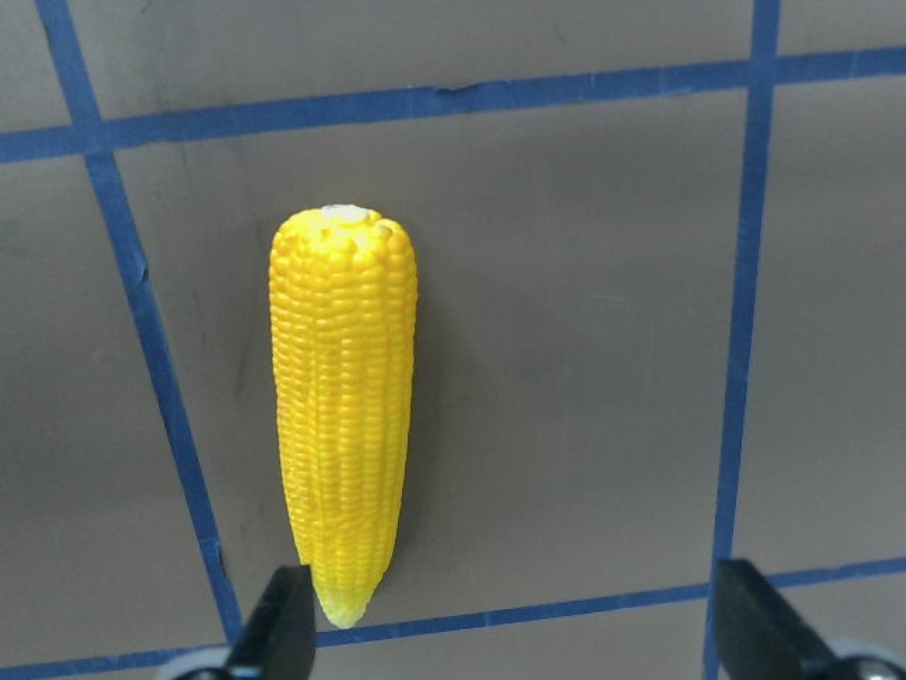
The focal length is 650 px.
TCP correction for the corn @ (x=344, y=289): left by 5 centimeters, up by 7 centimeters
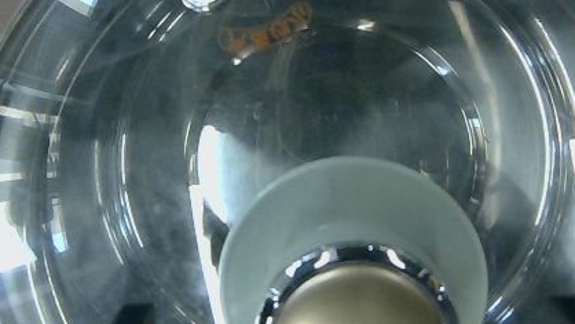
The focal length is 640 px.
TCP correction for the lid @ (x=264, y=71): left by 3 centimeters, up by 5 centimeters
